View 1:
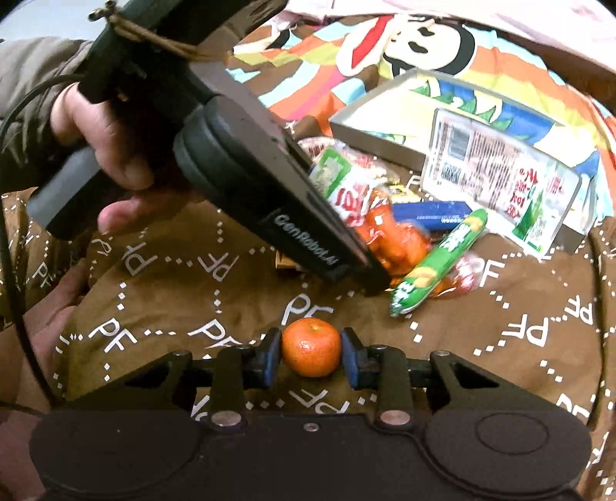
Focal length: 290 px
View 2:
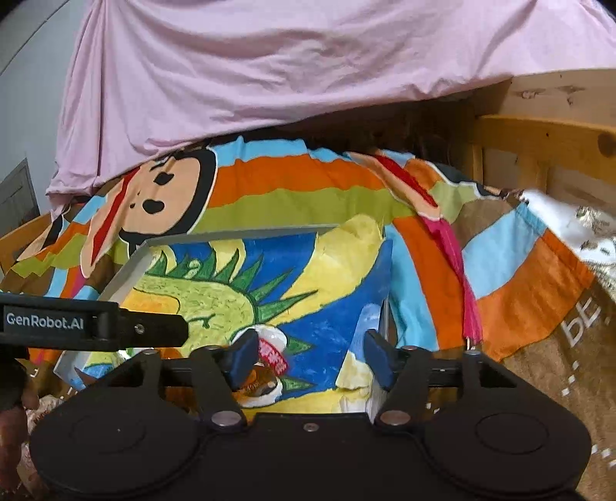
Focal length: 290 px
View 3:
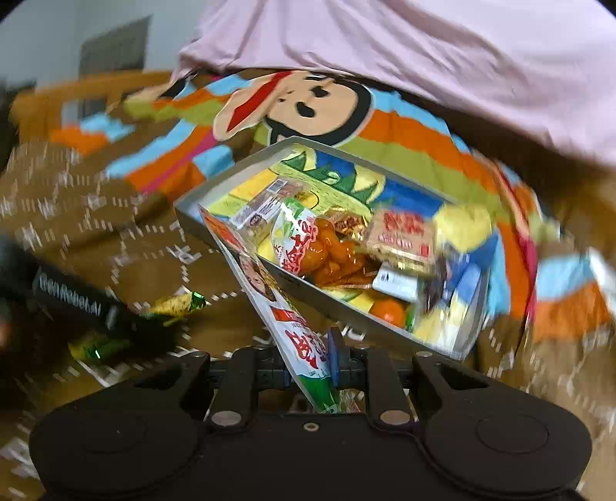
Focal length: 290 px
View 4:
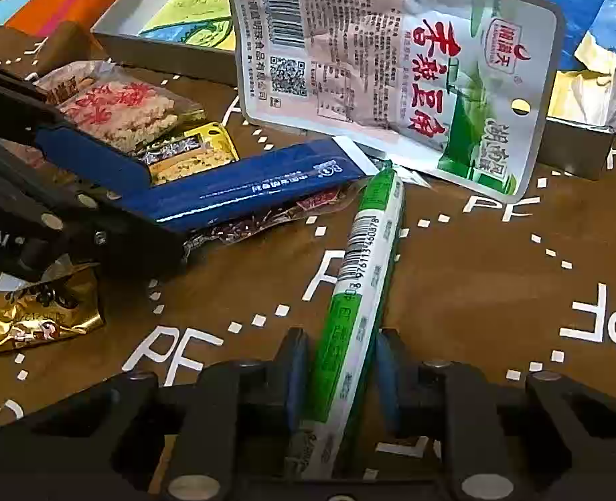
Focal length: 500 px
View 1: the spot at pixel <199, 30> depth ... 6.3 centimetres
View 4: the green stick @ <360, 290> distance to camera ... 15.1 centimetres
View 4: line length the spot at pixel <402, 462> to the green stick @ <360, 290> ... 5.3 centimetres
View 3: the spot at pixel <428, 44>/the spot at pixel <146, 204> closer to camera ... the spot at pixel <146, 204>
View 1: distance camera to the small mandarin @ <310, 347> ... 12.5 centimetres
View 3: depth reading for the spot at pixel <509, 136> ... 55.4 centimetres
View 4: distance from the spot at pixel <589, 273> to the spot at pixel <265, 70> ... 17.9 centimetres
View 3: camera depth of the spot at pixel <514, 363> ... 19.9 centimetres
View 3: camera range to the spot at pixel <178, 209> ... 31.1 centimetres
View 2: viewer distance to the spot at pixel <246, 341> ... 10.3 centimetres
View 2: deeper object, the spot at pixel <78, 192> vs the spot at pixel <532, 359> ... the spot at pixel <78, 192>
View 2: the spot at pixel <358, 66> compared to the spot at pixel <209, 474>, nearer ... the spot at pixel <209, 474>
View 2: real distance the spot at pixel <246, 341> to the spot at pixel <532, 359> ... 17.6 centimetres
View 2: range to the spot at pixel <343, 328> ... 24.4 centimetres
